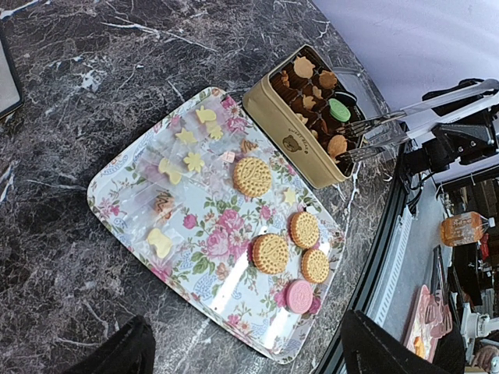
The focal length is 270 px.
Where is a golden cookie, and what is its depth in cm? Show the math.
Location: (270, 253)
Edges: (270, 234), (270, 273)
Apparent span = 273 − 234 = 39 px
Actual span ≈ 4.7 cm
Depth = focal length × actual span ÷ apparent span = 270 × 4.7 ÷ 39 = 32.5 cm
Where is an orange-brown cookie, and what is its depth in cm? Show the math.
Location: (304, 222)
Edges: (304, 212), (304, 248)
Apparent span = 248 − 212 = 36 px
Actual span ≈ 4.7 cm
Depth = focal length × actual span ÷ apparent span = 270 × 4.7 ÷ 36 = 35.2 cm
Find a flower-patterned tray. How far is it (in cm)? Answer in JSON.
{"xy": [212, 225], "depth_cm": 27.5}
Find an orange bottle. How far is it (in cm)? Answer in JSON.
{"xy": [466, 227], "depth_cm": 66.1}
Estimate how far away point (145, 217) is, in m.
0.236
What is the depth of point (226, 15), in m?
0.393
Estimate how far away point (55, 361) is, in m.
0.155
